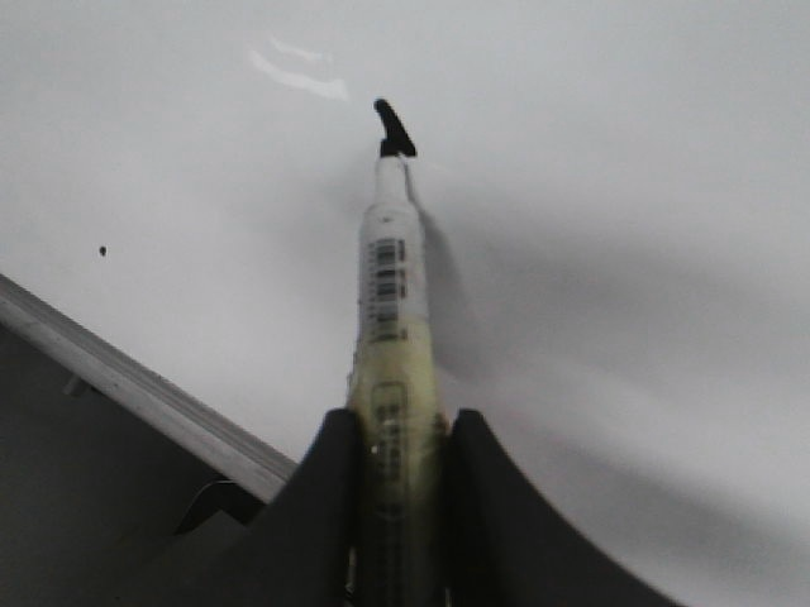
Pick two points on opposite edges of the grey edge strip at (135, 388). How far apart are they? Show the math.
Physical size ≈ 1.7 cm
Endpoints: (124, 406), (149, 369)
Apparent size = √((149 - 124)² + (406 - 369)²) = 45 px
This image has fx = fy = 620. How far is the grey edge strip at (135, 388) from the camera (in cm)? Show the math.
Distance = focal length × physical size / apparent size = 620 × 1.7 / 45 = 23.4 cm
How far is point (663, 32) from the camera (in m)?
0.123
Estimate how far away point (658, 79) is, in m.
0.125
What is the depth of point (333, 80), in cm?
15.3
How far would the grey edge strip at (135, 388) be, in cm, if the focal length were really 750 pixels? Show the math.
Distance = focal length × physical size / apparent size = 750 × 1.7 / 45 = 28.3 cm
